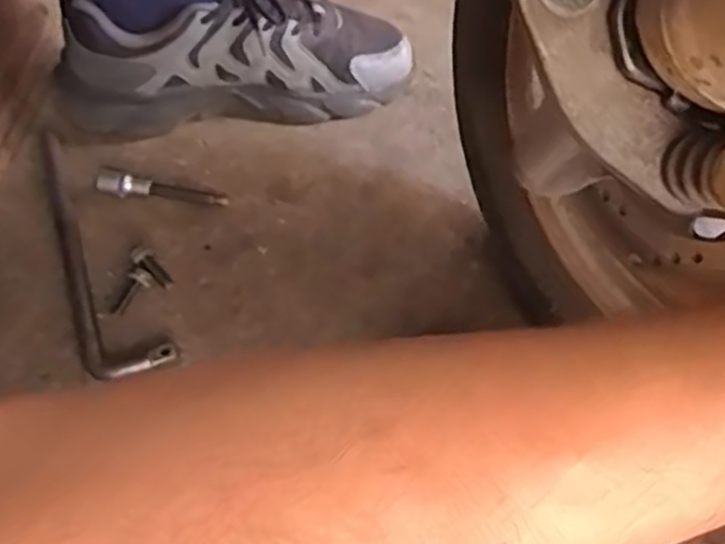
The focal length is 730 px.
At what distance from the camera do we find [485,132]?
450 mm

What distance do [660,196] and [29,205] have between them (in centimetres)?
50.7

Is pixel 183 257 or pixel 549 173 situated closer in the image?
pixel 549 173

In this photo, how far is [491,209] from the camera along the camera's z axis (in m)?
0.463

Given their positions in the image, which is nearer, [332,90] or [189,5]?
[189,5]

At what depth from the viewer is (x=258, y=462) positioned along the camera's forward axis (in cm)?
14.2

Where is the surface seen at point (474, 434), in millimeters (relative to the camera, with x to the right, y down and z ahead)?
(23, 34, 151)

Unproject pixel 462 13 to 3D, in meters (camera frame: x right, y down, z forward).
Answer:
(0.059, -0.153, 0.432)

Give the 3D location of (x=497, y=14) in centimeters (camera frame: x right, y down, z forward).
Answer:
(7.7, -14.7, 41.5)

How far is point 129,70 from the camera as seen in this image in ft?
1.834

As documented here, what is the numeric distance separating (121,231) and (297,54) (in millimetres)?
191

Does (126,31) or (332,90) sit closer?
(126,31)

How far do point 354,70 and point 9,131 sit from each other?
0.286m

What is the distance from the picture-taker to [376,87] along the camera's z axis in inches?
23.49

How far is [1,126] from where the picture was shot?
582 mm

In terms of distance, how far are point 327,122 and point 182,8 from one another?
144 millimetres

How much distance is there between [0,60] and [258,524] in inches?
21.97

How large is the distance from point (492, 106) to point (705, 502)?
1.044 feet

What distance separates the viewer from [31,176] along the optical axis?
1.916 ft

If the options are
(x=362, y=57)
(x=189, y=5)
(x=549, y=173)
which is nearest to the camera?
(x=549, y=173)

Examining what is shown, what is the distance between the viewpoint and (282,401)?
15.4 centimetres

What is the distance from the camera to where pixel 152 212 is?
55.3cm

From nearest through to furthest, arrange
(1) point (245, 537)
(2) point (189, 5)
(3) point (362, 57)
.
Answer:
(1) point (245, 537) → (2) point (189, 5) → (3) point (362, 57)
